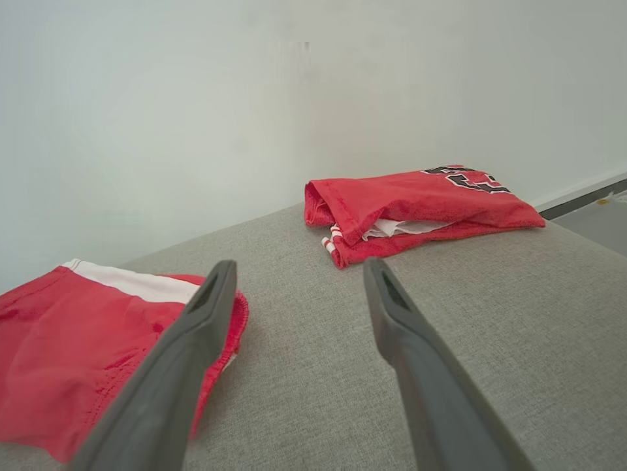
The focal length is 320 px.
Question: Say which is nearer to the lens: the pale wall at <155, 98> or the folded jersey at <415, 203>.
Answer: the folded jersey

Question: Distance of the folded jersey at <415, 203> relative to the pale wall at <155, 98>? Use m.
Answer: around 0.46 meters

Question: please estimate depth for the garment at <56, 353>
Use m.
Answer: around 0.23 meters

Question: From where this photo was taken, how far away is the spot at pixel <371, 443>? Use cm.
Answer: around 17 centimeters

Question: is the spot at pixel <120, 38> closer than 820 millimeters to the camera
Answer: yep

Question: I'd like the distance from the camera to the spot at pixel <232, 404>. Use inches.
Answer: around 8 inches

